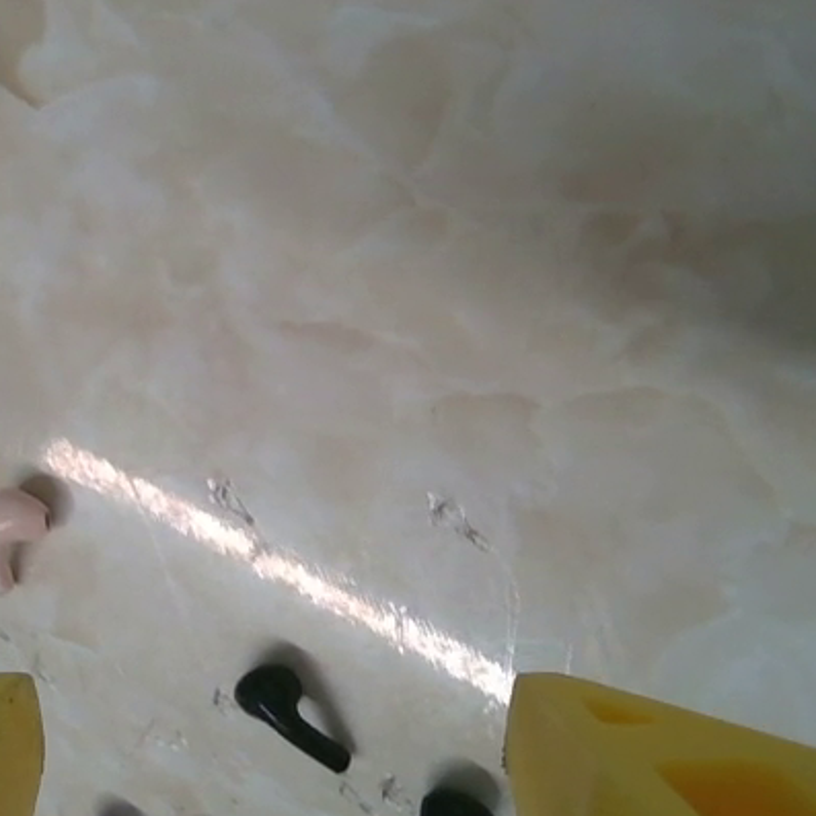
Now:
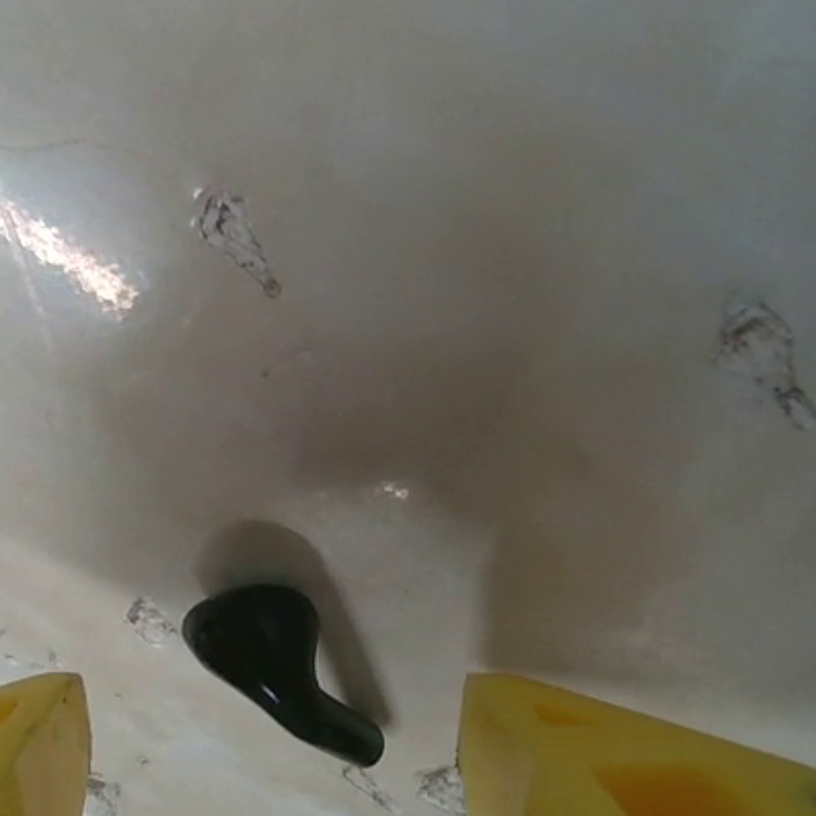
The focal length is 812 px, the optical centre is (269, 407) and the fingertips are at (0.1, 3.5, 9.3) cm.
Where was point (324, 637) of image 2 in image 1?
[310, 698]
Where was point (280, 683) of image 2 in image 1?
[279, 715]
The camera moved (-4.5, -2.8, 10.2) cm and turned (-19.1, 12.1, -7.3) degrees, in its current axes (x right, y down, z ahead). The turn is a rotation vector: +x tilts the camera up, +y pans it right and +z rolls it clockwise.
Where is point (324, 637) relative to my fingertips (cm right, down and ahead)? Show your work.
Same point in image 1: (310, 698)
Lens distortion: small
Without the rotation = (310, 698) rotated by (19.1, -12.1, 7.3) degrees = (120, 410)
Parallax in y = 410 - 637 = -227 px
Pixels from centre = 410 - 407 = 3 px
Depth = (focal length * move down - pixels from centre * move ahead) / parallax = (812 * (-2.8) - 3 * 10.2) / (-227) = (-2273.6 - 30.6) / (-227) = -2304.2 / (-227) = 10.2 cm
Right of the camera = (x - centre x) * depth / focal length = (324 - 269) * 10.2 / 812 = 0.7 cm
Down from the camera = (y - centre y) * depth / focal length = (637 - 407) * 10.2 / 812 = 2.9 cm
Offset = (right, down, depth) - fingertips = (0.7, 2.9, 10.2) - (0.1, 3.5, 9.3) = (0.6, -0.6, 0.9) cm
Would the fingertips close on that exact spot? maybe
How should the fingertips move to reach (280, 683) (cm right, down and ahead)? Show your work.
Same point in image 1: (279, 715)
Lens distortion: small
Without the rotation = (279, 715) rotated by (19.1, -12.1, 7.3) degrees = (88, 422)
Parallax in y = 422 - 683 = -261 px
Pixels from centre = 422 - 407 = 15 px
Depth = (focal length * move down - pixels from centre * move ahead) / parallax = (812 * (-2.8) - 15 * 10.2) / (-261) = (-2273.6 - 153) / (-261) = -2426.6 / (-261) = 9.3 cm
Right of the camera = (x - centre x) * depth / focal length = (280 - 269) * 9.3 / 812 = 0.1 cm
Down from the camera = (y - centre y) * depth / focal length = (683 - 407) * 9.3 / 812 = 3.2 cm
Offset = (right, down, depth) - fingertips = (0.1, 3.2, 9.3) - (0.1, 3.5, 9.3) = (0.0, -0.3, 0.0) cm
Would the fingertips close on that exact spot? yes
